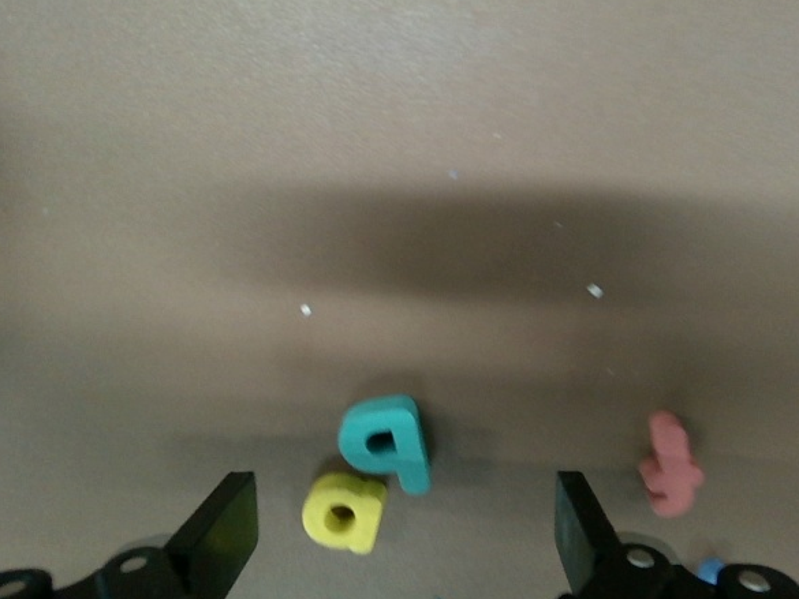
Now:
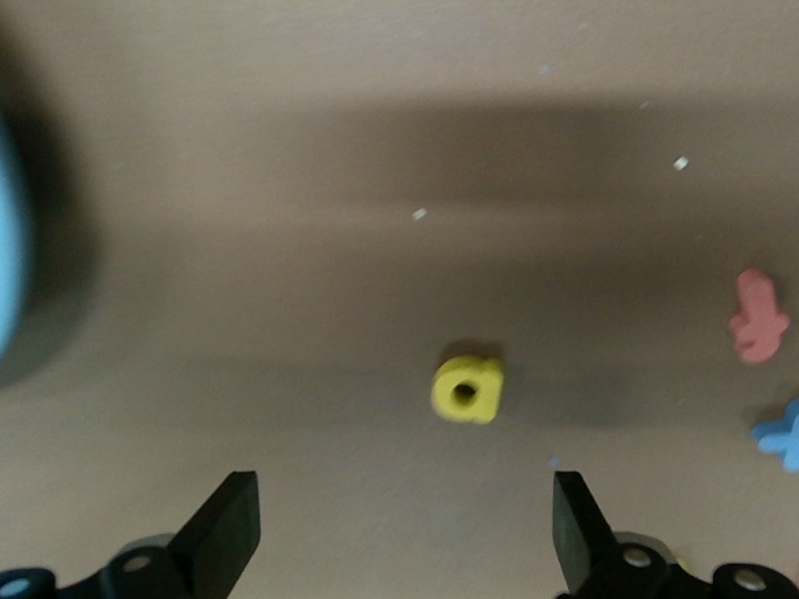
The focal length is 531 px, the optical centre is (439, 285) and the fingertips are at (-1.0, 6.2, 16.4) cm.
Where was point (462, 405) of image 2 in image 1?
[337, 531]
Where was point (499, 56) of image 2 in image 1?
[404, 154]
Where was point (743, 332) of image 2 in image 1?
[656, 481]
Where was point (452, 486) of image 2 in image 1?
out of view
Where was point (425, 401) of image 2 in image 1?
[296, 520]
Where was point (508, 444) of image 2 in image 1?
[388, 578]
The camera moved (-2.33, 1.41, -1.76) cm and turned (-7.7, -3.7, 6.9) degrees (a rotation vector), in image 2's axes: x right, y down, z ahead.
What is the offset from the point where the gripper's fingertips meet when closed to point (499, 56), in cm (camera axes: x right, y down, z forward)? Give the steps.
Same point in image 1: (404, 154)
Lens distortion: small
Corrected for the turn = (404, 154) rotated by (7.7, 3.7, -6.9) degrees = (417, 79)
Parallax in x = 417 − 499 = -82 px
Pixels from centre = 417 − 439 = -22 px
Depth = (focal length × move right − pixels from centre × move ahead) ÷ parallax = (531 × (-2.33) − (-22) × (-1.76)) ÷ (-82) = (-1237.23 − 38.72) ÷ (-82) = -1275.95 ÷ (-82) = 15.6 cm
Right of the camera = (x − centre x) × depth ÷ focal length = (499 − 439) × 15.6 ÷ 531 = 1.8 cm
Down from the camera = (y − centre y) × depth ÷ focal length = (56 − 285) × 15.6 ÷ 531 = -6.7 cm
Offset = (right, down, depth) − fingertips = (1.8, -6.7, 15.6) − (-1.0, 6.2, 16.4) = (2.8, -12.9, -0.8) cm
Would the fingertips close on that exact spot? no
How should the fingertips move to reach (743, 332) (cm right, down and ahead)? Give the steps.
Same point in image 1: (656, 481)
Lens distortion: small
Corrected for the turn = (656, 481) rotated by (7.7, 3.7, -6.9) degrees = (706, 379)
Parallax in y = 379 − 332 = 47 px
Pixels from centre = 379 − 285 = 94 px
Depth = (focal length × move down − pixels from centre × move ahead) ÷ parallax = (531 × 1.41 − 94 × (-1.76)) ÷ 47 = (748.71 − (-165.44)) ÷ 47 = 914.15 ÷ 47 = 19.4 cm
Right of the camera = (x − centre x) × depth ÷ focal length = (743 − 439) × 19.4 ÷ 531 = 11.1 cm
Down from the camera = (y − centre y) × depth ÷ focal length = (332 − 285) × 19.4 ÷ 531 = 1.7 cm
Offset = (right, down, depth) − fingertips = (11.1, 1.7, 19.4) − (-1.0, 6.2, 16.4) = (12.1, -4.5, 3.0) cm
Would the fingertips close on that exact spot? no
